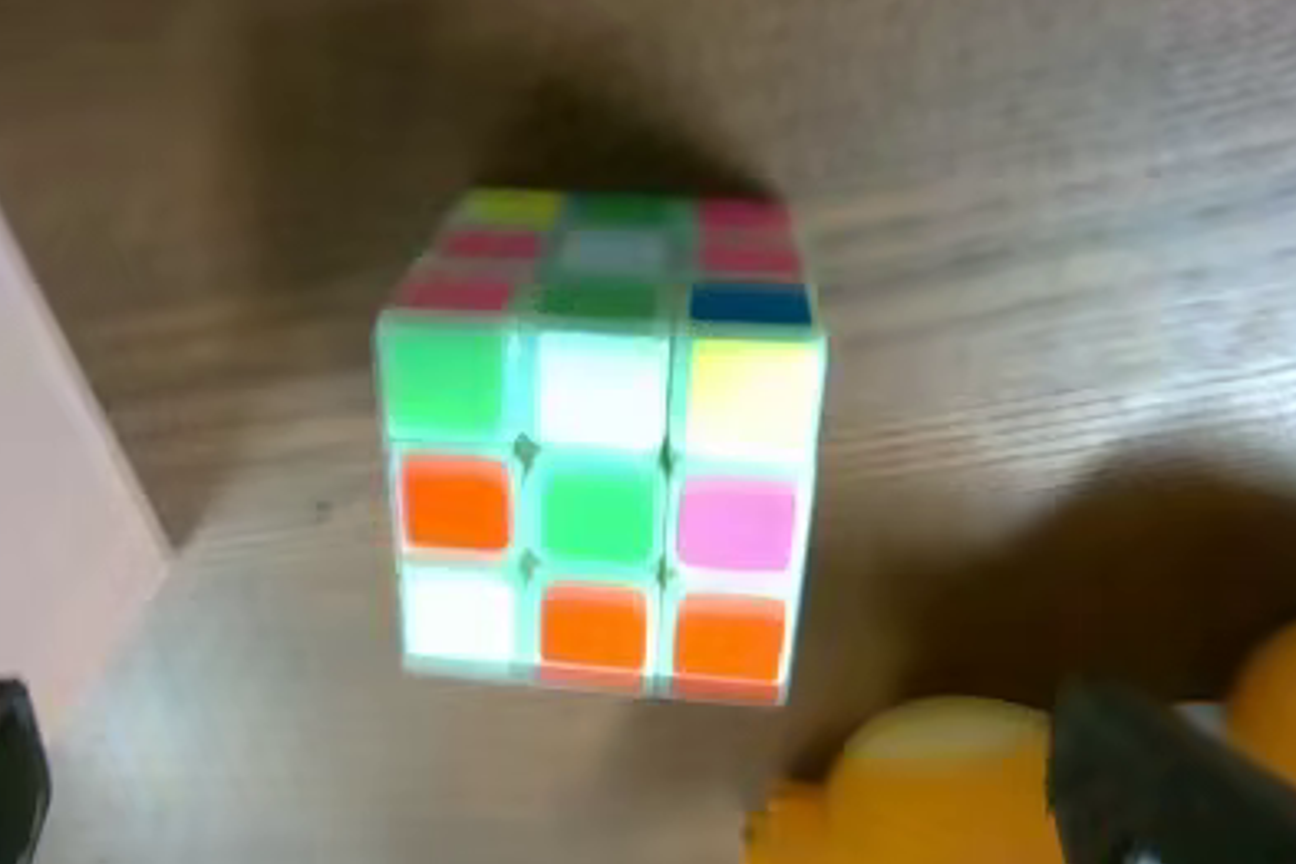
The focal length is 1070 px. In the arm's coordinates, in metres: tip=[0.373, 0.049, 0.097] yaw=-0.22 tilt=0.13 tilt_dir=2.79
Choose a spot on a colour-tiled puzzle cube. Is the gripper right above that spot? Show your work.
Colour-tiled puzzle cube: pixel (598, 331)
Where the gripper would land: (570, 458)
Error right in the image ~ 0.003 m
Error up in the image ~ 0.018 m
Image right, in the arm's axes = (cos(yaw), sin(yaw)) = (cos(-0.22), sin(-0.22)) = (0.976, -0.218)
Image up, in the arm's axes = (-sin(yaw), cos(yaw)) = (0.218, 0.976)
Move = error right * image right + error up * image up = 0.003 * (0.976, -0.218) + 0.018 * (0.218, 0.976) = (0.007, 0.017) m
New position = tip + move = (0.373, 0.049) + (0.007, 0.017) = (0.380, 0.066) m
Distance to move = sqrt(0.007**2 + 0.017**2) = 0.018 m
Lined up (within 0.02 m)? 0.018 < 0.02, so yes
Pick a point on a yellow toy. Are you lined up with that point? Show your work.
Yellow toy: pixel (905, 855)
Where the gripper would land: (570, 458)
Error right in the image ~ 0.057 m
Error up in the image ~ -0.079 m
Image right, in the arm's axes = (cos(yaw), sin(yaw)) = (cos(-0.22), sin(-0.22)) = (0.976, -0.218)
Image up, in the arm's axes = (-sin(yaw), cos(yaw)) = (0.218, 0.976)
Move = error right * image right + error up * image up = 0.057 * (0.976, -0.218) + (-0.079) * (0.218, 0.976) = (0.038, -0.090) m
New position = tip + move = (0.373, 0.049) + (0.038, -0.090) = (0.411, -0.041) m
Distance to move = sqrt(0.038**2 + (-0.090)**2) = 0.098 m
Lined up (within 0.02 m)? 0.098 >= 0.02, so no
